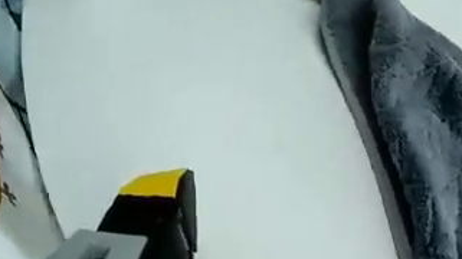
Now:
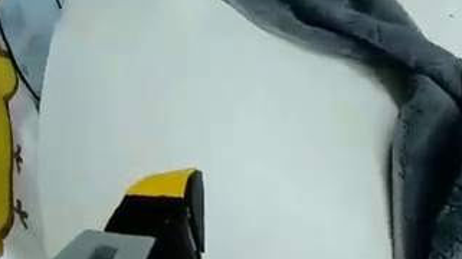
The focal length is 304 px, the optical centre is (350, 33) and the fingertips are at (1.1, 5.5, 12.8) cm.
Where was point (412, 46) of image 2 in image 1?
out of view
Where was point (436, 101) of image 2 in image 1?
out of view
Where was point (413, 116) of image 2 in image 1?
out of view
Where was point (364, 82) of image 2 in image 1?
out of view
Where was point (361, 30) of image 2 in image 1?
out of view
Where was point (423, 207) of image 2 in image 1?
[359, 54]
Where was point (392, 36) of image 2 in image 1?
out of view
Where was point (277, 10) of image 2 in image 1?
out of view
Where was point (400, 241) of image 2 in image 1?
[347, 82]
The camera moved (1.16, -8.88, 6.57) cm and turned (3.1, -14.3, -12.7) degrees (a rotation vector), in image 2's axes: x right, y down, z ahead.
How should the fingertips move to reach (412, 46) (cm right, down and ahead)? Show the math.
Match in image 1: out of view, so can't triangulate
Depth by eye ≈ 31.3 cm
Right of the camera = (x - centre x) × depth / focal length = (412 - 350) × 31.3 / 304 = 6.4 cm
Down from the camera = (y - centre y) × depth / focal length = (46 - 33) × 31.3 / 304 = 1.3 cm
From the fingertips = (right, down, depth) - fingertips = (6.4, 1.3, 31.3) - (1.1, 5.5, 12.8) = (5.3, -4.2, 18.5) cm
Between the fingers? no
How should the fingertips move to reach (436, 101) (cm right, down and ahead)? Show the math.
Match in image 1: out of view, so can't triangulate
Depth by eye ≈ 28.1 cm
Right of the camera ≈ 8.3 cm
Down from the camera ≈ 6.6 cm
From the fingertips = (right, down, depth) - fingertips = (8.3, 6.6, 28.1) - (1.1, 5.5, 12.8) = (7.2, 1.1, 15.3) cm
Between the fingers? no
